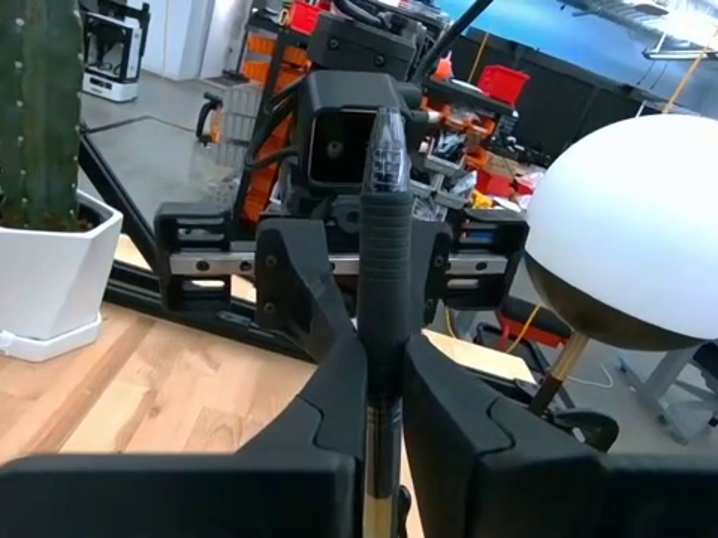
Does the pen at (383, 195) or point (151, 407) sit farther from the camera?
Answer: point (151, 407)
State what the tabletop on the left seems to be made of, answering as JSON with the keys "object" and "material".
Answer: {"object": "tabletop", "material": "wood"}
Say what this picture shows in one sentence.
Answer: A black gripper holds a pen-like object upright in front of another piece of robotic equipment in a cluttered workshop.
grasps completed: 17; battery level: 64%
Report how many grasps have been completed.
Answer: 17 grasps
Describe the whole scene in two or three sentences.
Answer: Black gripper fingers in the foreground hold a slim, dark pen-like object with a clear tip, with more black robotic hardware behind it. A cactus in a white pot stands on a wooden surface to the left, and a rounded white lamp-like object is on the right. The background is a workshop with shelves of red, orange and clear bins.
